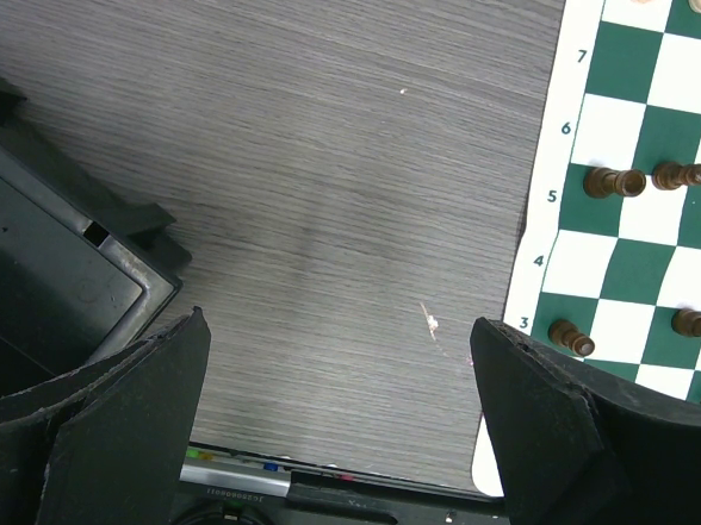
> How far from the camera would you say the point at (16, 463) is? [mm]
61 mm
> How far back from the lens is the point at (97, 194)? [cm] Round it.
22 cm
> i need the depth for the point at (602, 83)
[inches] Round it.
10 in
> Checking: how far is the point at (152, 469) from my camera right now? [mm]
104 mm
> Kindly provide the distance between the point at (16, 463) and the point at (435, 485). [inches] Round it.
10 in
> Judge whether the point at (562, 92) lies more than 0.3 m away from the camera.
no
